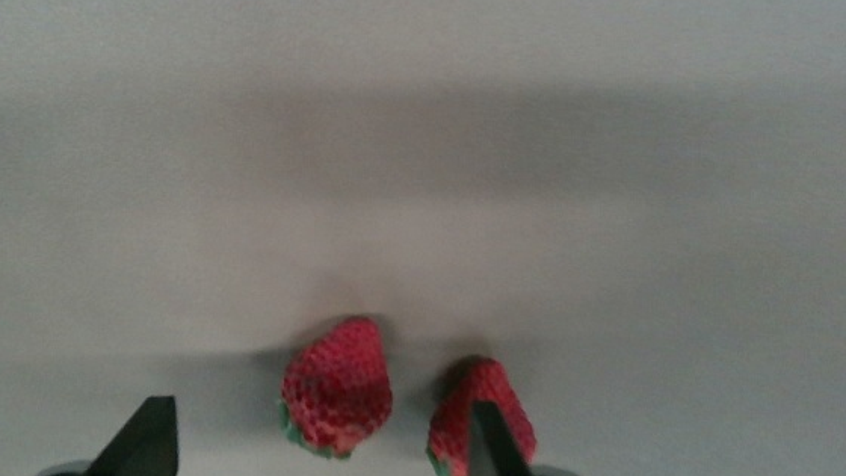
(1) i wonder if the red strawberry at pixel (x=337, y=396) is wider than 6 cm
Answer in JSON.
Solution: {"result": false}
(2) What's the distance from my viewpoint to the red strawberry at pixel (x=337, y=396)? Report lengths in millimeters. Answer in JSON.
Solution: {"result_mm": 167}
